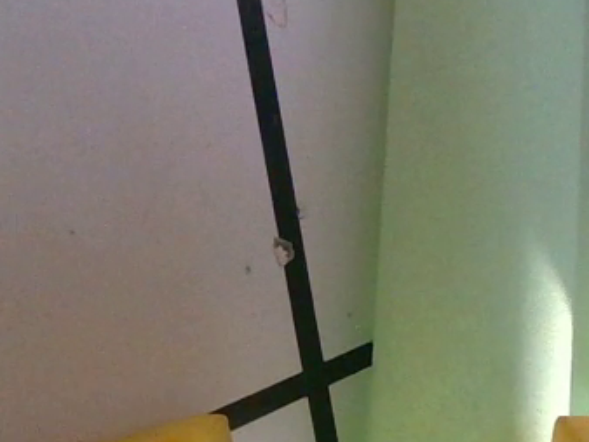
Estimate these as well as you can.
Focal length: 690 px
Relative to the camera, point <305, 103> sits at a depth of 10.3 cm.
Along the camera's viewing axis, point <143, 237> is 9.2 cm out.
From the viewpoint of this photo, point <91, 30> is 8.7 cm away.
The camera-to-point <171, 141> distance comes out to 9.3 cm.
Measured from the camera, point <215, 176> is 9.6 cm away.
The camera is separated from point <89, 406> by 8.9 cm.
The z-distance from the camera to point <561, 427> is 8.6 cm.
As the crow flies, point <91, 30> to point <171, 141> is 1.7 cm.
